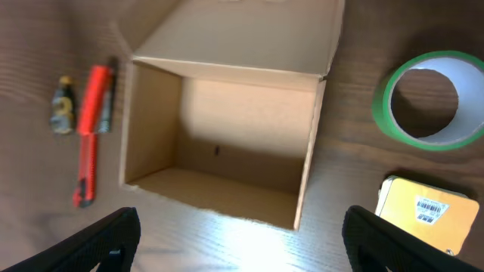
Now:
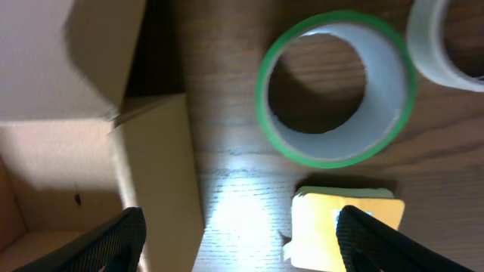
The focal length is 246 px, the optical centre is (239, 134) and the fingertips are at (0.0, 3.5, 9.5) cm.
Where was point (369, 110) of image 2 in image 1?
[458, 124]
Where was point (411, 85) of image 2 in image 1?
out of view
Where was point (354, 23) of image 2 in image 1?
[461, 59]
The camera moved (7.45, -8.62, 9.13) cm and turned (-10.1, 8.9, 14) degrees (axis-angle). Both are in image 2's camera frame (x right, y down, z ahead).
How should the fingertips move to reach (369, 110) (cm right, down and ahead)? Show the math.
Match in image 1: (458, 124)
Lens distortion: small
Corrected for the turn = (458, 124) rotated by (10.1, -8.9, -14) degrees = (391, 39)
Parallax in y = 39 - 110 = -71 px
Pixels from centre = 39 - 134 = -95 px
Depth = (focal length × move down - pixels from centre × move ahead) / parallax = (246 × (-8.62) - (-95) × 9.13) / (-71) = (-2120.52 - (-867.35)) / (-71) = -1253.17 / (-71) = 17.7 cm
Right of the camera = (x - centre x) × depth / focal length = (369 - 239) × 17.7 / 246 = 9.4 cm
Down from the camera = (y - centre y) × depth / focal length = (110 - 134) × 17.7 / 246 = -1.7 cm
Offset = (right, down, depth) - fingertips = (9.4, -1.7, 17.7) - (0.0, 3.5, 9.5) = (9.4, -5.2, 8.2) cm
If I closed now, would that point be between the fingertips? no
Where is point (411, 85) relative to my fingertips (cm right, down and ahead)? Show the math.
Match in image 1: out of view, so can't triangulate
Estimated depth ≈ 13.2 cm
Right of the camera = (x - centre x) × depth / focal length = (411 - 239) × 13.2 / 246 = 9.2 cm
Down from the camera = (y - centre y) × depth / focal length = (85 - 134) × 13.2 / 246 = -2.6 cm
Offset = (right, down, depth) - fingertips = (9.2, -2.6, 13.2) - (0.0, 3.5, 9.5) = (9.2, -6.1, 3.7) cm
If I closed now, would that point be between the fingertips? no
